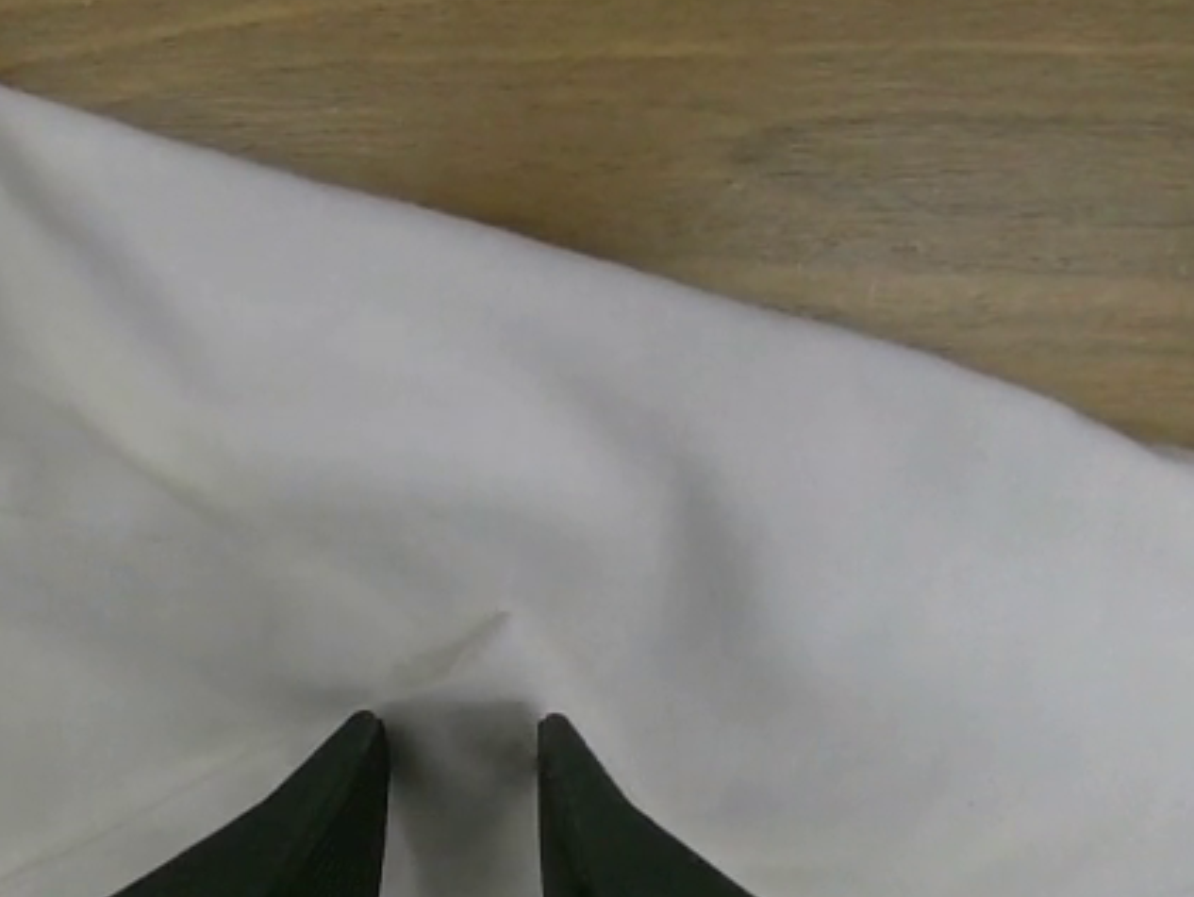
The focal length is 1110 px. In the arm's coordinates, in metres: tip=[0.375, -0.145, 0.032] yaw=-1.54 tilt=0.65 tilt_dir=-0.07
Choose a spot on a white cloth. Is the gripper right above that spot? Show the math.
White cloth: at (52, 454)
Where the gripper would land: (452, 718)
Gap right in the picture: about -0.053 m
Gap up in the picture: about 0.039 m
Picture right, in the arm's axes = (cos(yaw), sin(yaw)) = (cos(-1.54), sin(-1.54)) = (0.031, -1.000)
Picture up, in the arm's axes = (-sin(yaw), cos(yaw)) = (1.000, 0.031)
Move = gap right * picture right + gap up * picture up = -0.053 * (0.031, -1.000) + 0.039 * (1.000, 0.031) = (0.037, 0.054) m
Goal = tip + move = (0.375, -0.145) + (0.037, 0.054) = (0.412, -0.091) m
Length of the move = sqrt(0.037^2 + 0.054^2) = 0.065 m
Lined up (within 0.02 m)? 0.065 >= 0.02, so no
